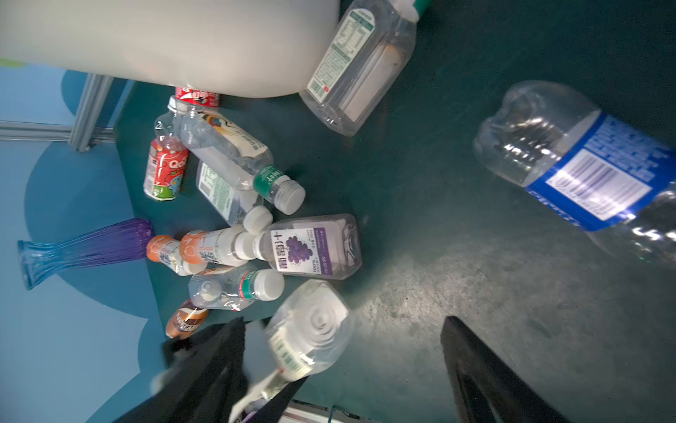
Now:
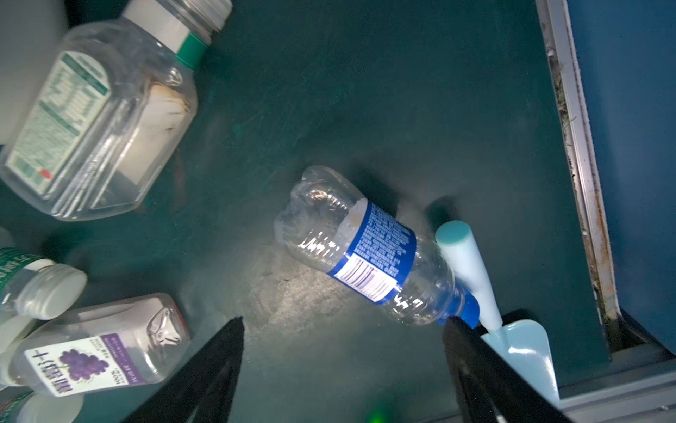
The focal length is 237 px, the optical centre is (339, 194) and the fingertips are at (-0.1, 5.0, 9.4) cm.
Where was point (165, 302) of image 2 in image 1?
[351, 222]
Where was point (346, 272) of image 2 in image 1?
[566, 174]
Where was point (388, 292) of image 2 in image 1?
[636, 200]
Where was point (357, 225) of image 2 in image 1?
[588, 124]
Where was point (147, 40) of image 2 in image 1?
out of view
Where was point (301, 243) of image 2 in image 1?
[507, 145]
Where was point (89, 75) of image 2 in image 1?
[363, 20]
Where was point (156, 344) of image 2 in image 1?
[345, 249]
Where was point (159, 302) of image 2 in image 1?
[348, 220]
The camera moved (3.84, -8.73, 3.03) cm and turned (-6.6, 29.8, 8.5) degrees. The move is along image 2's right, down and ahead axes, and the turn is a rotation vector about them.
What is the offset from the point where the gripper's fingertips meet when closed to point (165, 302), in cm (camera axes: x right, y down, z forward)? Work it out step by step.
In image 1: (351, 222)
Lens distortion: small
Without the rotation = (351, 222) rotated by (6.6, -29.8, -8.5) degrees = (222, 203)
Disparity in y = 203 − 302 = -99 px
Pixels from centre = 203 − 194 = 9 px
Depth = (focal length × move down − pixels from centre × move ahead) / disparity = (237 × (-8.73) − 9 × 3.03) / (-99) = (-2069.01 − 27.27) / (-99) = -2096.28 / (-99) = 21.2 cm
Right of the camera ≈ -15.6 cm
Down from the camera ≈ 9.1 cm
From the fingertips = (right, down, depth) − fingertips = (-15.6, 9.1, 21.2) − (-0.1, 5.0, 9.4) = (-15.5, 4.1, 11.8) cm
Is that point where the fingertips would close? no
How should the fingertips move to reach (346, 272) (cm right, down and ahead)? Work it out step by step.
In image 1: (566, 174)
Lens distortion: small
Without the rotation = (566, 174) rotated by (6.6, -29.8, -8.5) degrees = (395, 137)
Disparity in y = 137 − 272 = -135 px
Pixels from centre = 137 − 194 = -57 px
Depth = (focal length × move down − pixels from centre × move ahead) / disparity = (237 × (-8.73) − (-57) × 3.03) / (-135) = (-2069.01 − (-172.71)) / (-135) = -1896.3 / (-135) = 14.0 cm
Right of the camera ≈ 0.4 cm
Down from the camera ≈ 4.3 cm
From the fingertips = (right, down, depth) − fingertips = (0.4, 4.3, 14.0) − (-0.1, 5.0, 9.4) = (0.5, -0.7, 4.6) cm
Is that point where the fingertips would close? no
